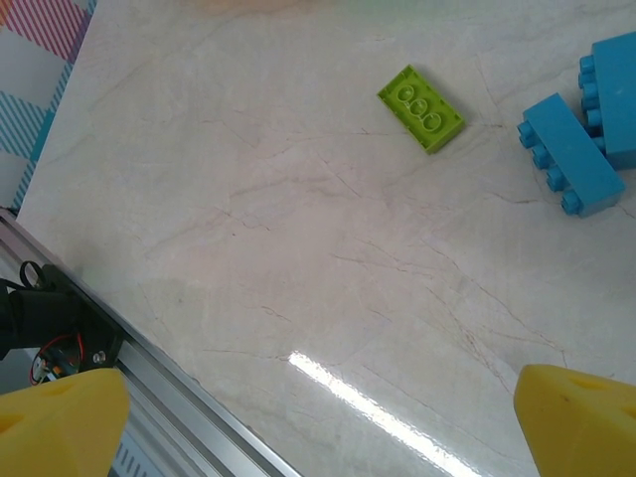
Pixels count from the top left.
State the distance between the gripper fingertips and the lime green brick.
A. 13.0 cm B. 41.2 cm C. 23.2 cm D. 73.3 cm
Answer: C.
State the distance between the gripper fingertips and the light blue lego located at column 551, row 131.
A. 57.2 cm B. 33.6 cm C. 19.7 cm
Answer: C.
